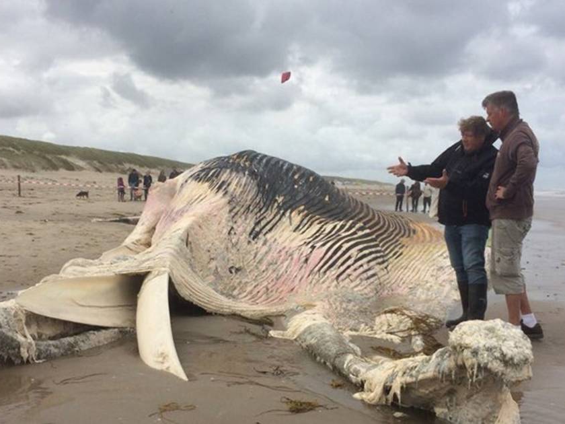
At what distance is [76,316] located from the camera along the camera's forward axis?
3896 mm

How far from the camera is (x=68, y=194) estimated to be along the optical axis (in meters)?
27.1

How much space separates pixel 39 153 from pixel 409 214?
37.4 metres

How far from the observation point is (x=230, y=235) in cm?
572

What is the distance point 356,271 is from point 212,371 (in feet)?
7.42

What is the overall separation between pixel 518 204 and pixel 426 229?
5.91ft

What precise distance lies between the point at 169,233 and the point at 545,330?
3.52 metres

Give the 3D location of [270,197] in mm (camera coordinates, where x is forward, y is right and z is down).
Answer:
(6101, -133, -151)

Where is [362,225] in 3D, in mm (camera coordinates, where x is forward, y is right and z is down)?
(6026, 811, 134)

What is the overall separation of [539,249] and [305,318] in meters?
9.35

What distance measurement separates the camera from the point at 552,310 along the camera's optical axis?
620cm

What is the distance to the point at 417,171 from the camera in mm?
5819

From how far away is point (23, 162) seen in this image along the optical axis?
41.6 m

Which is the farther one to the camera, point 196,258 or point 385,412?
point 196,258

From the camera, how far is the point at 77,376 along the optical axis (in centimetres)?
336

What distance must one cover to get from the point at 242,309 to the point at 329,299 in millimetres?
781

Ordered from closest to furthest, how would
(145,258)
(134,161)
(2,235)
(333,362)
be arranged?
1. (333,362)
2. (145,258)
3. (2,235)
4. (134,161)

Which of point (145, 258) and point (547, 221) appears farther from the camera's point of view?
point (547, 221)

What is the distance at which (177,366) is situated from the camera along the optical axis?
3.43 metres

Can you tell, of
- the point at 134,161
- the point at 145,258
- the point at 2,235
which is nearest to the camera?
the point at 145,258

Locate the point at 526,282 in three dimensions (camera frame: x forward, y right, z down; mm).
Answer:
(7988, 3241, 937)

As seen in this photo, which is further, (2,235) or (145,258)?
(2,235)

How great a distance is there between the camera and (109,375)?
133 inches
